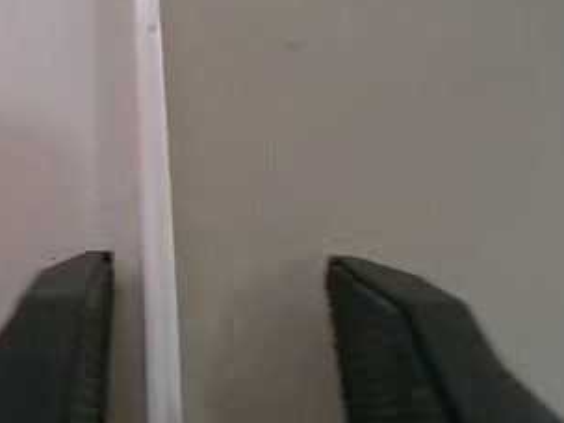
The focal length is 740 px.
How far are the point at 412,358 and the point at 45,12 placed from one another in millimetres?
87

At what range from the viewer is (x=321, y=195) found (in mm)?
110

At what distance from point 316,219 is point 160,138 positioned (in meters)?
0.03

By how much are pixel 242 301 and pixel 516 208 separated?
0.04 m

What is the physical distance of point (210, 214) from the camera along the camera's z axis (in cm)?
10.5

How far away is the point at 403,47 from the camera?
12.6 centimetres

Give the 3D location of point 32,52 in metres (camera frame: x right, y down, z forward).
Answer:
(-0.043, -0.028, 0.122)

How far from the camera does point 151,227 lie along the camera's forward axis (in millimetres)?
105

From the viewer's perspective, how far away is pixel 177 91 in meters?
0.11

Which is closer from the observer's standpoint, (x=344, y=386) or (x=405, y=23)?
(x=344, y=386)

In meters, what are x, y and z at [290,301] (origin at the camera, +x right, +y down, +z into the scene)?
(0.001, 0.012, 0.100)

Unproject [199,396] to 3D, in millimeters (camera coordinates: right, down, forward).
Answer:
(-10, 23, 91)

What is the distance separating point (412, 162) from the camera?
4.53 inches

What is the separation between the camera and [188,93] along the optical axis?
0.11 meters

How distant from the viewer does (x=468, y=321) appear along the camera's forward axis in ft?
0.34

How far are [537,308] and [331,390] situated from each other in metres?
0.03

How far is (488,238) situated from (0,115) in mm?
78

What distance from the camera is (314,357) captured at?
0.10m
